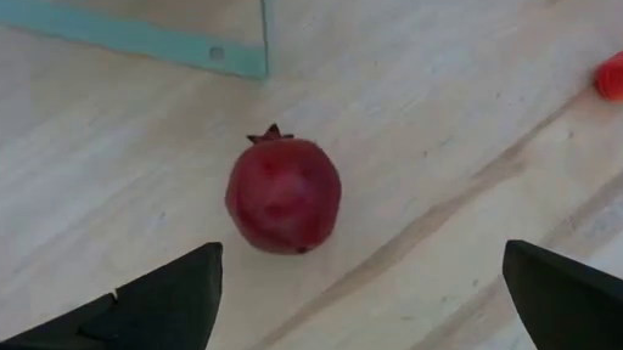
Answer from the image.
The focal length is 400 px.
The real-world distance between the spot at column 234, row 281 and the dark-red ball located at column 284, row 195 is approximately 0.062 m.
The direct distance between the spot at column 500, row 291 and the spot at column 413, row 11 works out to 0.153 m.
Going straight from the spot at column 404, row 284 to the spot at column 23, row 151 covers 0.192 m.
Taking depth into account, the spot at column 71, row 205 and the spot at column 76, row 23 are 0.088 m apart.
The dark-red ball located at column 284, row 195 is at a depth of 0.151 m.
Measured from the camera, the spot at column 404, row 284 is 0.193 m away.
